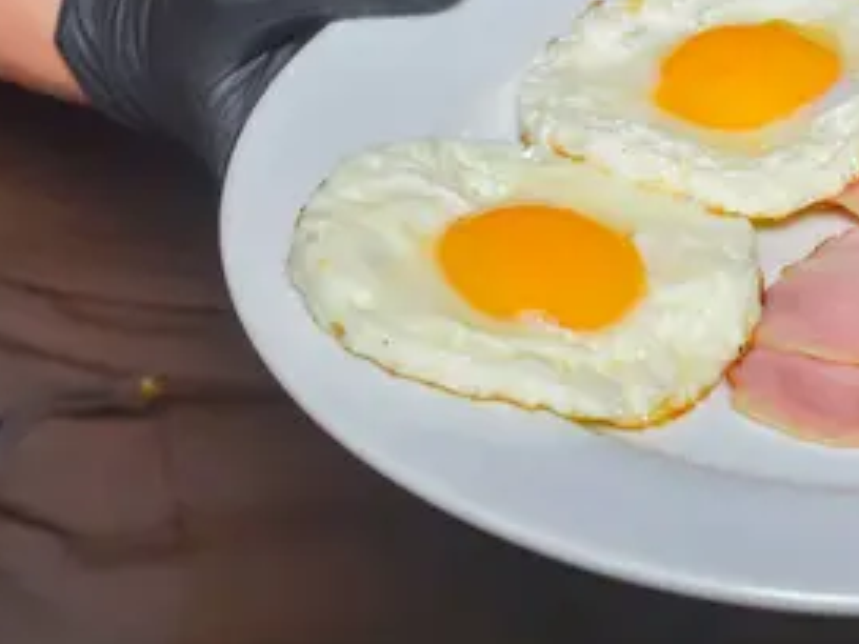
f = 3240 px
What depth would a depth sensor at the camera report for the fried egg at pixel <525, 279>? Tell me briefly.
Around 775 millimeters.
How far is the fried egg at pixel <525, 279> to the black latex glove at pixel <232, 17>? Tell me briefly.
Just about 95 millimeters.
distance camera point <102, 465>
Tell me briefly.
889 millimeters or so.
From where this photo was taken, how far away is the black latex glove at pixel <232, 17>? Tell me briefly.
Around 779 millimeters.
If you measured straight from point <336, 74> to point <102, 465> with a ruler, what would you get? Tell me briefly.
They're about 159 millimeters apart.
